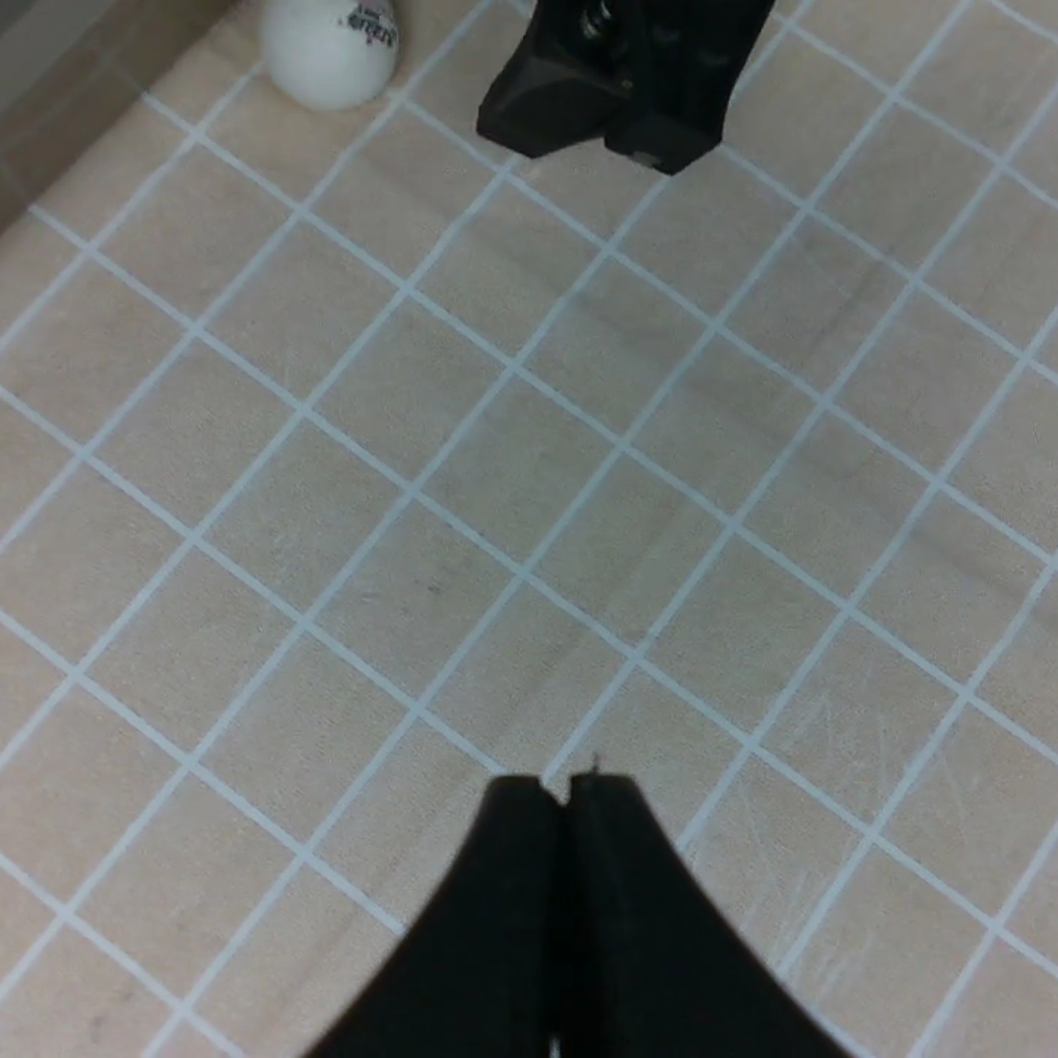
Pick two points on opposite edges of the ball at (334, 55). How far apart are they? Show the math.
Physical span ≈ 3.8 cm
Edges: (263, 55), (397, 55)
Span in pixels = 397 − 263 = 134 px
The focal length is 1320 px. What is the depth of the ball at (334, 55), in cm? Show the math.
Distance from the camera = focal length × physical span / span in pixels = 1320 × 3.8 / 134 = 37.4 cm
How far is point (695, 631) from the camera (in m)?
0.36
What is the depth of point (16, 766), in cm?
34.3
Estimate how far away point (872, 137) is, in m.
0.40
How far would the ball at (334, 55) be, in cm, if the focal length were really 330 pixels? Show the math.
Distance from the camera = focal length × physical span / span in pixels = 330 × 3.8 / 134 = 9.4 cm
